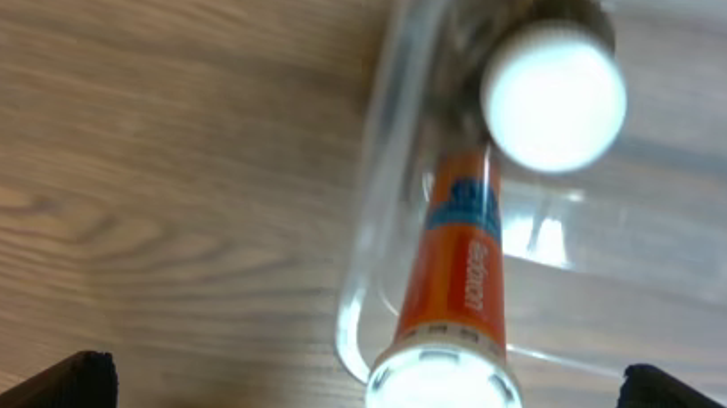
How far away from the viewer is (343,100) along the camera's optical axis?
24.6 cm

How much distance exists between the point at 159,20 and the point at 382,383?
191 millimetres

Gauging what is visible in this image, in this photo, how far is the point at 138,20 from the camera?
247 mm

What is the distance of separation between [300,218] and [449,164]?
0.077 m

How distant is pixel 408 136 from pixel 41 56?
171 mm

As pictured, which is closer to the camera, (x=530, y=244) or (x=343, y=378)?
(x=530, y=244)

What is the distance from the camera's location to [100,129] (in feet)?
0.883

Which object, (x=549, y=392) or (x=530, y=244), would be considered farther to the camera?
(x=549, y=392)

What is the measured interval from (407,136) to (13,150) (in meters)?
0.193

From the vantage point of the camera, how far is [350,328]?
0.948 ft

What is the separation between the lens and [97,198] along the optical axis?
0.284 m

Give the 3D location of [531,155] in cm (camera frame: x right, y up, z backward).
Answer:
(3.7, 1.1, -12.8)

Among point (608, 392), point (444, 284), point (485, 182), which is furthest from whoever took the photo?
point (608, 392)

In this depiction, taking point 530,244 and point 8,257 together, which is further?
point 8,257

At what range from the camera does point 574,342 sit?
0.896 feet

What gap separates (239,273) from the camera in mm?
287

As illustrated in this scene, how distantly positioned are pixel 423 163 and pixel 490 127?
12.4 centimetres

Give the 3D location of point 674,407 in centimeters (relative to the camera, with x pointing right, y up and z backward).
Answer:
(4.3, -2.8, -8.0)

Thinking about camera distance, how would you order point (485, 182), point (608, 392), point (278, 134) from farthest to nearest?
point (608, 392), point (278, 134), point (485, 182)

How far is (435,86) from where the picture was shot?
9.37 inches

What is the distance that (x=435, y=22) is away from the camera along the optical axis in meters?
0.228

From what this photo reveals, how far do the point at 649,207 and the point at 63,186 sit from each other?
27.2 centimetres

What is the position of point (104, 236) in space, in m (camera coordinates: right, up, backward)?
(-0.130, -0.016, -0.291)
